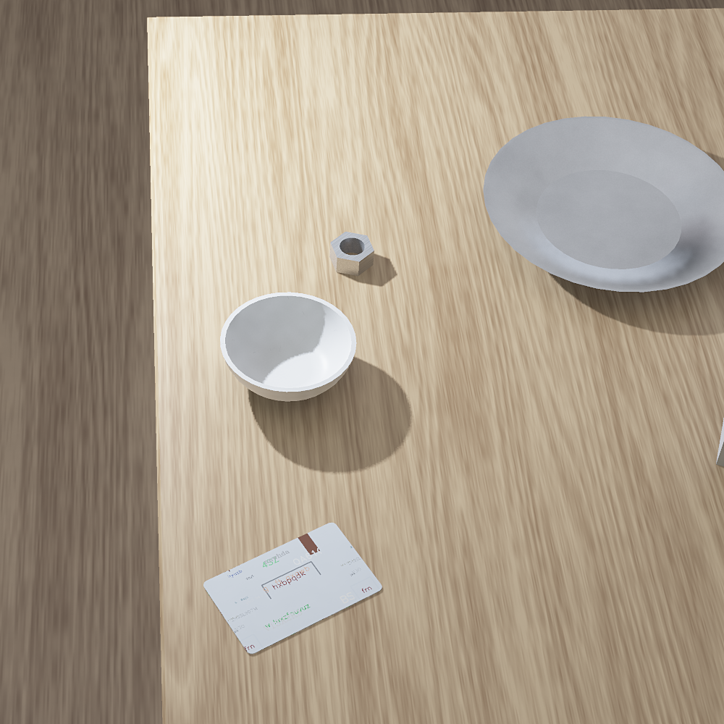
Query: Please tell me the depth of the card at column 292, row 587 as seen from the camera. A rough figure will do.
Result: 91 centimeters
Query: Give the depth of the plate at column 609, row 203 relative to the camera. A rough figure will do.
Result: 114 centimeters
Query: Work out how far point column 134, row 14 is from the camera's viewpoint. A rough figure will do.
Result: 233 centimeters
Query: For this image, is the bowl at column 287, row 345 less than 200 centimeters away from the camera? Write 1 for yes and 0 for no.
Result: 1
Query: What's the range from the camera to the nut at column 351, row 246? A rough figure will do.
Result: 109 centimeters
